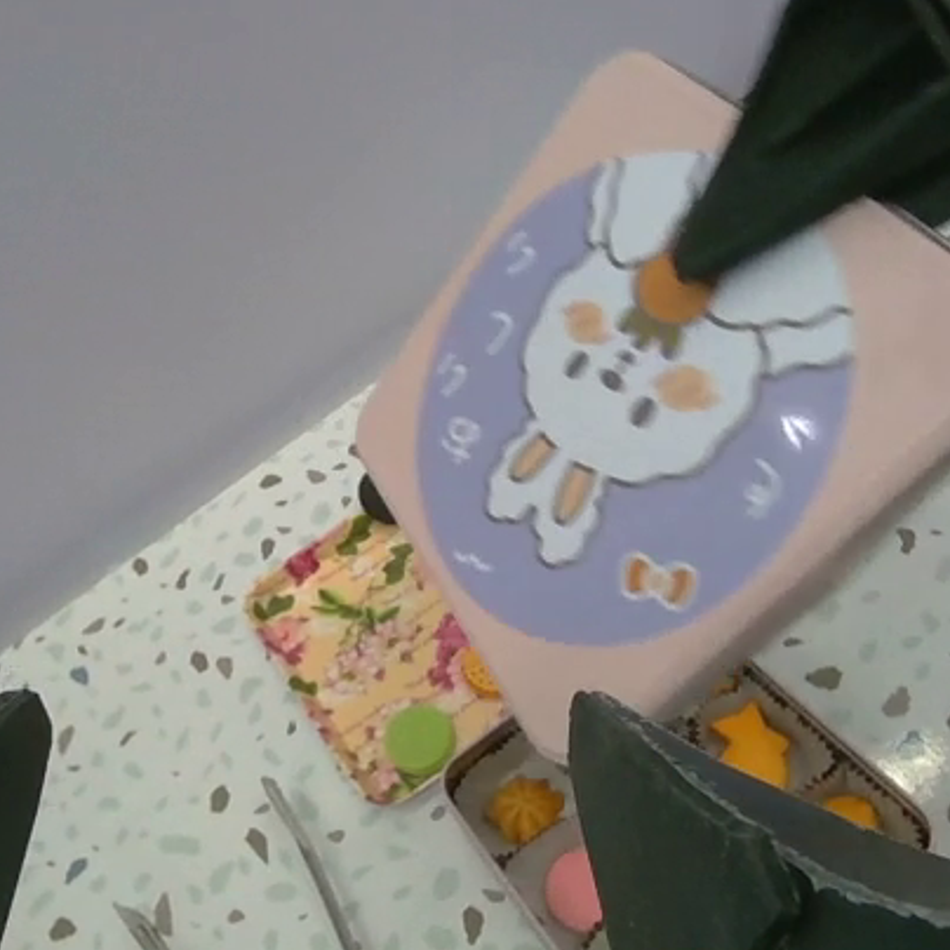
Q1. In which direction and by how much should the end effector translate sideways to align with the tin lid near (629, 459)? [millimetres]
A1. 94 mm right

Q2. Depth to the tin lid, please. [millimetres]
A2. around 284 mm

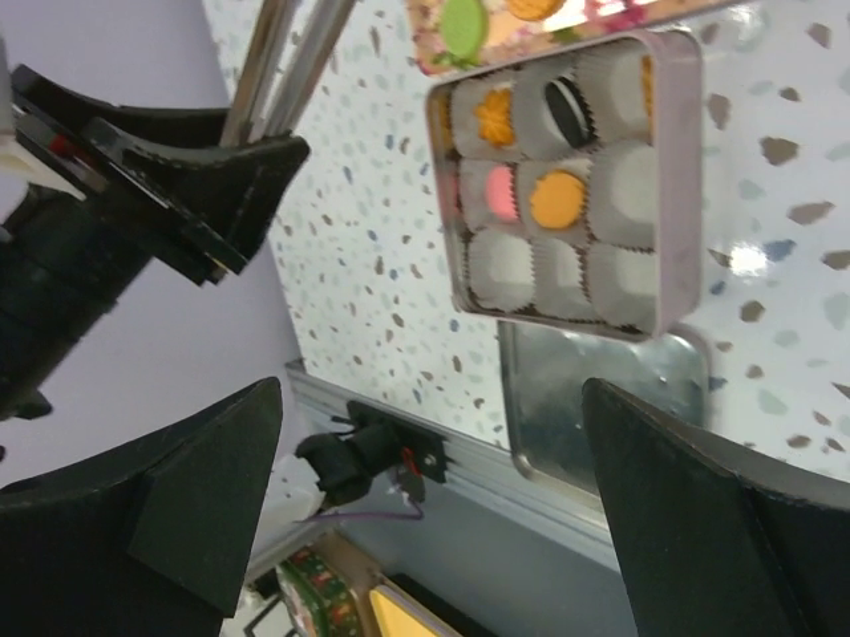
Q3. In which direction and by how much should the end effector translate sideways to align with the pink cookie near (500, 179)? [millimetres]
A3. 53 mm right

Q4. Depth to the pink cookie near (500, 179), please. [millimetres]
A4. around 417 mm

